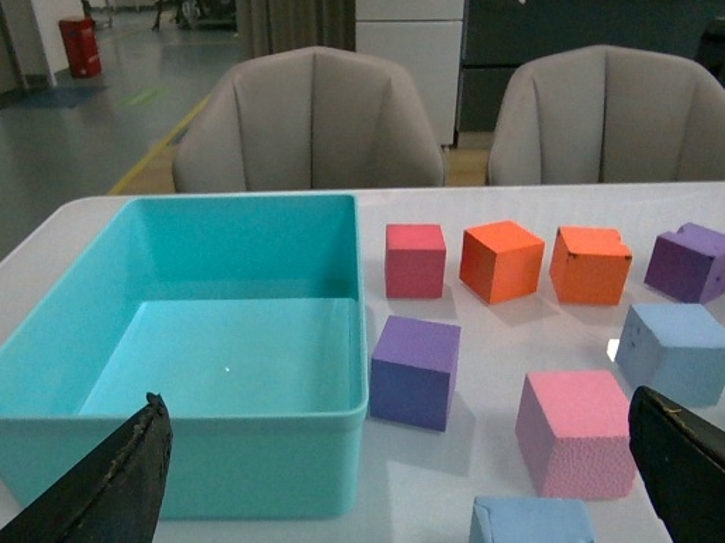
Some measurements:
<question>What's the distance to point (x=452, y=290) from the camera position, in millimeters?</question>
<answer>Its depth is about 613 mm.</answer>
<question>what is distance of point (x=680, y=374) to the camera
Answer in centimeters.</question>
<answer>44.0 cm from the camera.</answer>
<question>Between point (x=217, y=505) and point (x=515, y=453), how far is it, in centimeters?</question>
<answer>Around 21.5 cm, point to point.</answer>
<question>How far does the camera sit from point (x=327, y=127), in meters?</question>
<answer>The depth is 1.059 m.</answer>
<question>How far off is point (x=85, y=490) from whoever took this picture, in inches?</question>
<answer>Looks like 2.9 in.</answer>
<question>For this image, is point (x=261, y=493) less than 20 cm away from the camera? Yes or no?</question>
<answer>No.</answer>
